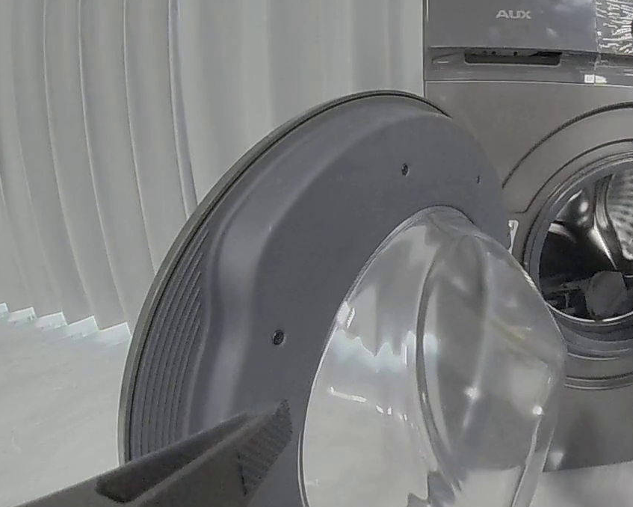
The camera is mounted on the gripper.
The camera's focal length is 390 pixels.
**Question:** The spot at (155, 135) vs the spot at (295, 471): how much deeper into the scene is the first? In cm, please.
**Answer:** 82.7

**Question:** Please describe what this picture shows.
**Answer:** The picture shows a grey front-loading washing machine with its round door swung open, a dark gripper finger close to the door's edge, and pale vertical folds of material in the background.

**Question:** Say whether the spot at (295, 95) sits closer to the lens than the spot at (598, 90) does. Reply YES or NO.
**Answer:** NO.

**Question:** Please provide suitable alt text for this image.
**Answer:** A dark gripper finger beside the open door of a grey front-loading washing machine.

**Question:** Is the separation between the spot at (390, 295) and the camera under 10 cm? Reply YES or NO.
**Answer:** NO.

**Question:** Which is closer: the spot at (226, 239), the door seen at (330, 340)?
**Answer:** spot at (226, 239)

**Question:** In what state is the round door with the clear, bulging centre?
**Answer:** The round door is open.

